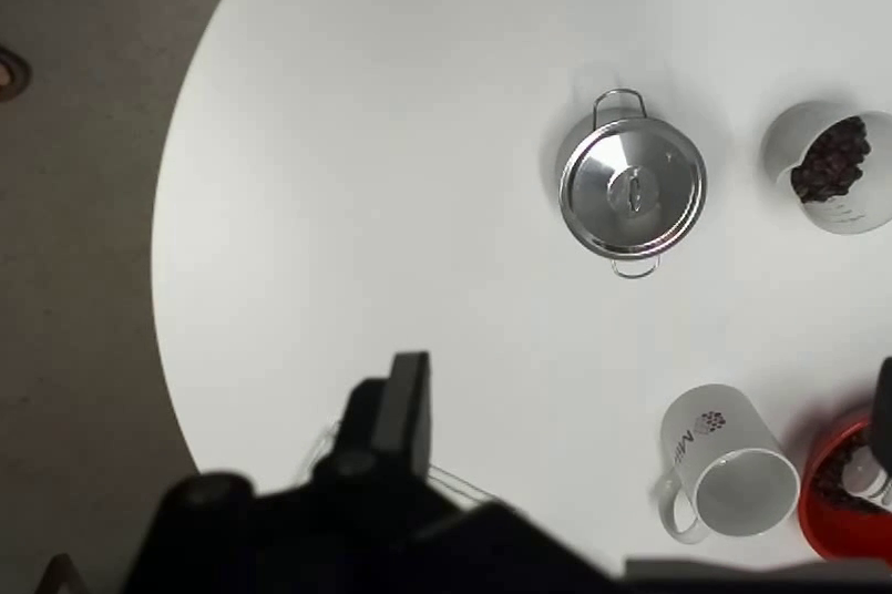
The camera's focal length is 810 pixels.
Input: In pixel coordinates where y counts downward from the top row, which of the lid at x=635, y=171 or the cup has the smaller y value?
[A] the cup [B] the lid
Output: B
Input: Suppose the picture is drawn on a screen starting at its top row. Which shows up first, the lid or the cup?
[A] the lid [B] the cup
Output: A
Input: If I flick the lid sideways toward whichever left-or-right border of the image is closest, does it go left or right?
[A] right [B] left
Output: A
